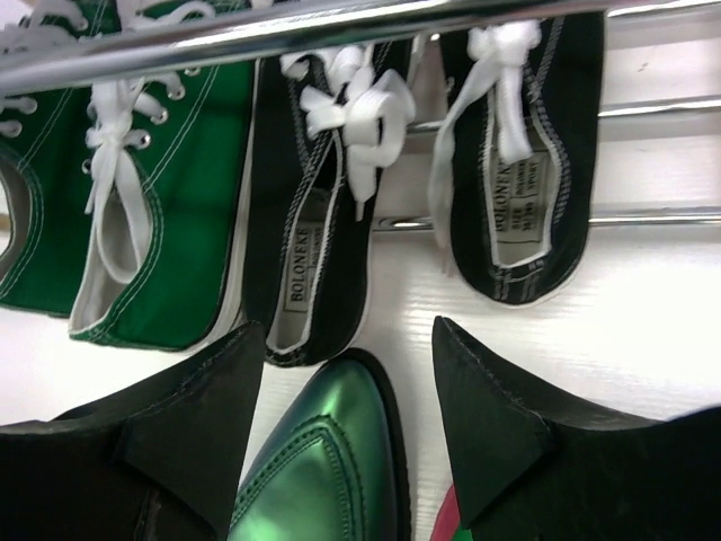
Straight-line distance, gripper fingertips to the green canvas shoe located at [169, 138]?

Around 15cm.

Along the line the hand is pointing, how far ahead of the fingertips does the black sneaker located at [514, 154] lie?

Around 6cm.

what depth is the chrome rod located at [696, 214] at

Around 24cm.

Which way must you shift to be aligned with the black sneaker located at [514, 154]: left or right?

Right.

left/right distance from the fingertips to the chrome rod located at [696, 214]

Right by 19cm.

